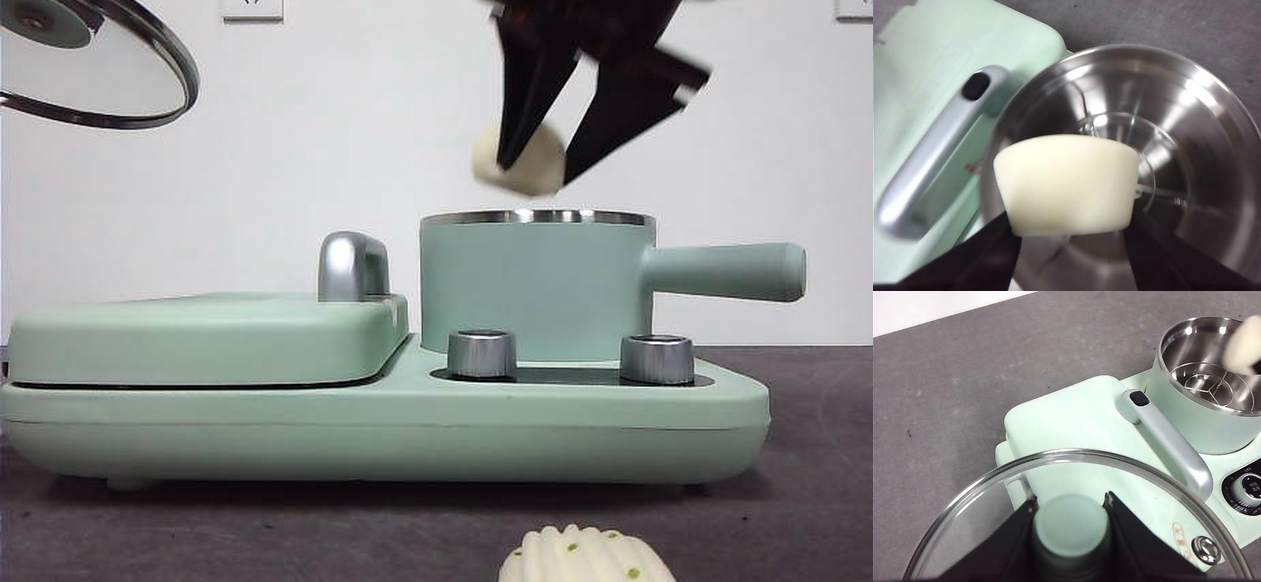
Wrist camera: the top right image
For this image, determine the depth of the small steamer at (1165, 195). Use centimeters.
18.5 cm
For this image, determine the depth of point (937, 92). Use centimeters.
23.7 cm
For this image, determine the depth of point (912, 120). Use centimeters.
23.3 cm
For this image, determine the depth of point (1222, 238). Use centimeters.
15.2 cm
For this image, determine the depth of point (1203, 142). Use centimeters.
17.0 cm
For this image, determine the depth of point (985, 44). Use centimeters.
24.3 cm
